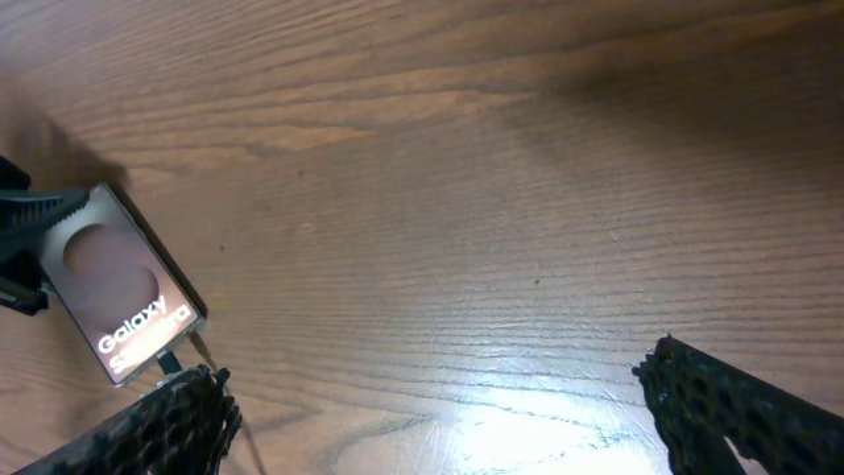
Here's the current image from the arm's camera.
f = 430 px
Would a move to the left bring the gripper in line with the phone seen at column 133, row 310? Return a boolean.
True
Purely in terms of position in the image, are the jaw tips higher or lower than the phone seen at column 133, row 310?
Lower
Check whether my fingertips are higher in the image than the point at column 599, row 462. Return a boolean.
True
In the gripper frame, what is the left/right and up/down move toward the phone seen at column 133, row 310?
0.229 m left / 0.125 m down
